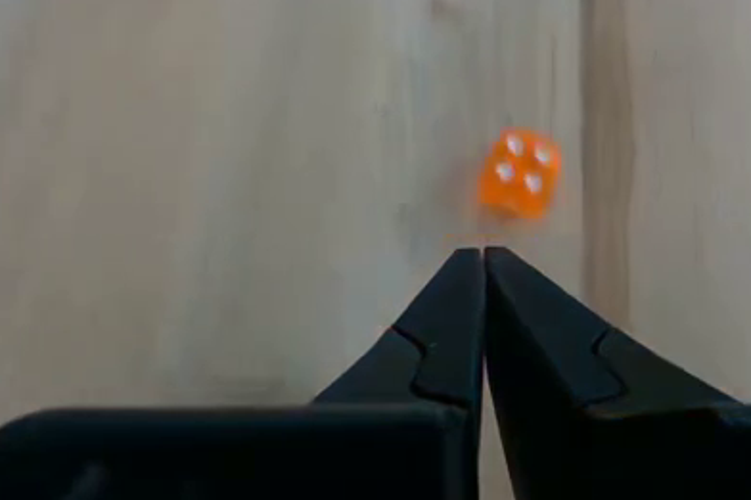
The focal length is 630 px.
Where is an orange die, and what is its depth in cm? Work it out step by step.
Location: (518, 186)
Opposite edges: (507, 213), (534, 133)
Span in the image = sqrt((534 - 507)**2 + (213 - 133)**2) = 84 px
True span ~ 1.8 cm
Depth = focal length * true span / span in the image = 630 * 1.8 / 84 = 13.5 cm
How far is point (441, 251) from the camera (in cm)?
13.6
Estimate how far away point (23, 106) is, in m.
0.147
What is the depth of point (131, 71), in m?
0.150
